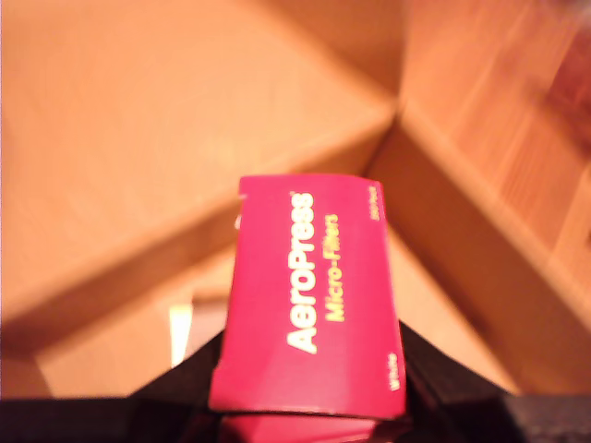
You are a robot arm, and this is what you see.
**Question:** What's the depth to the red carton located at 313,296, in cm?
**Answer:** 9.3

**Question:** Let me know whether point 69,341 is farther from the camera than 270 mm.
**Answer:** no

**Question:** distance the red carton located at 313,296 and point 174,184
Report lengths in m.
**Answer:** 0.136

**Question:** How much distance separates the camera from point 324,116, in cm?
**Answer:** 23.6

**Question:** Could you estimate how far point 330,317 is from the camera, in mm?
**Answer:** 90

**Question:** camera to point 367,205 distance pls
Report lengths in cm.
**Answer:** 10.9

